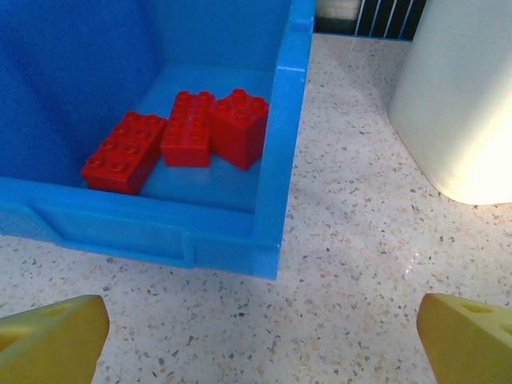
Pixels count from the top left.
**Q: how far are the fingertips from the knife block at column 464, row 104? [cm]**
17.6

